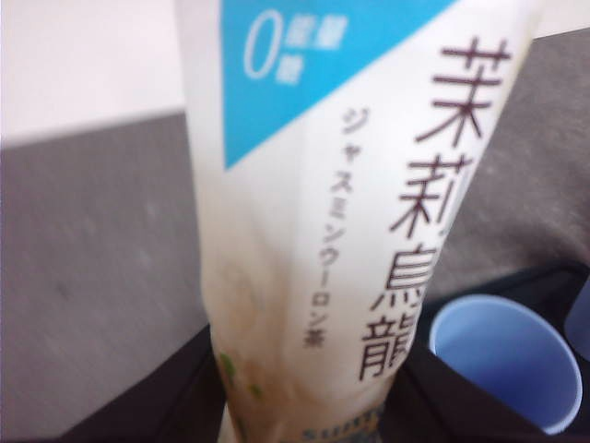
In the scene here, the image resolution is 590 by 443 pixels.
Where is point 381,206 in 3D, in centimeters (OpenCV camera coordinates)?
(1.3, -0.3, 6.7)

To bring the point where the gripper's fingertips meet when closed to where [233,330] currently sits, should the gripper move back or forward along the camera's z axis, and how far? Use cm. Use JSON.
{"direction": "back", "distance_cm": 3.4}

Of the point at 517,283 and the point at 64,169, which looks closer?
the point at 517,283

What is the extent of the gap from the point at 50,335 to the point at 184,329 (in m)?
0.12

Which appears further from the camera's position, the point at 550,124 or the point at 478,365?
the point at 550,124

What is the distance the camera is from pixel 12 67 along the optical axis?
47.3 cm

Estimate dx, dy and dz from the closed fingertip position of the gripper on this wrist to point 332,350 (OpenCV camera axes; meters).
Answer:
(0.005, -0.005, -0.043)

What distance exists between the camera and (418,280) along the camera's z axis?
0.08m

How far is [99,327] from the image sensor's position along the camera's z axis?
0.39 meters

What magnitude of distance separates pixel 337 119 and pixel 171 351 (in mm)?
356

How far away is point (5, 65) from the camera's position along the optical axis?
18.39 inches

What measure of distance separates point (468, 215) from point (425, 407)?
1.455ft

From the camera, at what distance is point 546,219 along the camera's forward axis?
478mm

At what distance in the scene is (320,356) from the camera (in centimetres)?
8.1

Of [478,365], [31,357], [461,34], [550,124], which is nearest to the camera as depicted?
[461,34]

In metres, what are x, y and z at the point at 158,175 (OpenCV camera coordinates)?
(-0.184, -0.059, 0.538)

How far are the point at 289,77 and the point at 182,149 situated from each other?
546 mm

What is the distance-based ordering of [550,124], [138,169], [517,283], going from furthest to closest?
[550,124] → [138,169] → [517,283]

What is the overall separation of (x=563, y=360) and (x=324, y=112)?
0.26 meters

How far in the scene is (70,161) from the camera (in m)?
0.56

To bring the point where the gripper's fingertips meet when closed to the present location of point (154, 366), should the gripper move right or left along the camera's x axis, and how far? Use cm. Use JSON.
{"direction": "left", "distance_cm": 12.8}

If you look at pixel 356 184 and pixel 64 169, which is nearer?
pixel 356 184

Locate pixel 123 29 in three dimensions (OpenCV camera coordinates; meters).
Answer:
(-0.204, -0.222, 0.483)

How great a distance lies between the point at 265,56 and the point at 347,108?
0.046ft

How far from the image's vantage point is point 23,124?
52.3 cm

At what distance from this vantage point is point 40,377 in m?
0.36

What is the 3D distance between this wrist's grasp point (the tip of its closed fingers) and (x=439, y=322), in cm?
16.4
